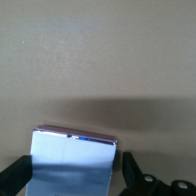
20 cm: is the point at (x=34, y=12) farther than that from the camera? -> no
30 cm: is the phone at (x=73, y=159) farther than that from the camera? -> no
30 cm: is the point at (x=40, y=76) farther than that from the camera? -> no
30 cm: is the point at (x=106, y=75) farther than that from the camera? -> no
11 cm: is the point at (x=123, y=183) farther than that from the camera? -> yes
